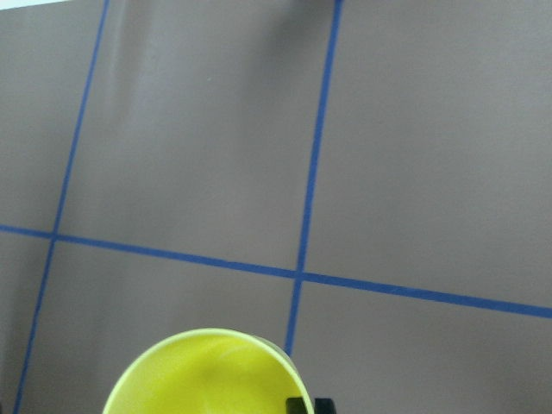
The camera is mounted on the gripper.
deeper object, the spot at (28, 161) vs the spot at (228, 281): spot at (28, 161)
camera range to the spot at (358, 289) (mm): 447
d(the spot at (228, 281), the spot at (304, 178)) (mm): 161
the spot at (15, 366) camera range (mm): 605
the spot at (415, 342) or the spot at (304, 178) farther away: spot at (304, 178)
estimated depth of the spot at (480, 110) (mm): 433
